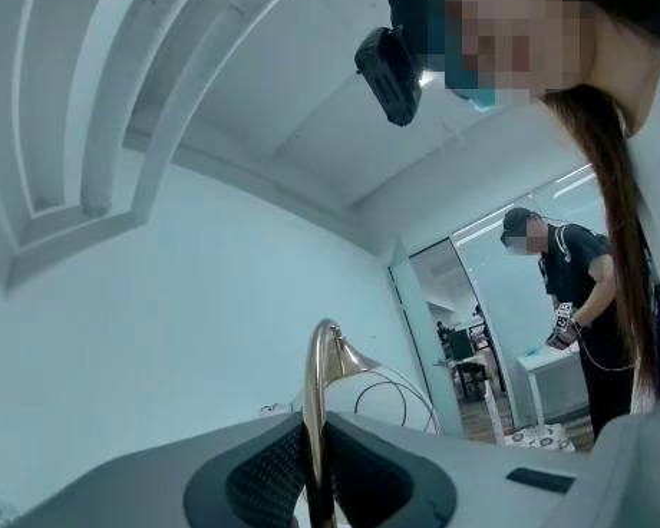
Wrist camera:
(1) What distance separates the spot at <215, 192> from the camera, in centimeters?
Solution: Roughly 124.7cm.
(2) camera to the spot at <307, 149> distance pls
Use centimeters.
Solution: The depth is 228.3cm.
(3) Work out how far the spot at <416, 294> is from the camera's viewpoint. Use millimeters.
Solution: It's 2156mm away.
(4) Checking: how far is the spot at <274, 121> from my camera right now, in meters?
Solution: 1.809m, roughly.
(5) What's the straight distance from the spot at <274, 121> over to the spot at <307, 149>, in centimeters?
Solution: Estimated: 53.9cm.
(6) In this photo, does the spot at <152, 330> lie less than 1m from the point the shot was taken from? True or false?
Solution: true
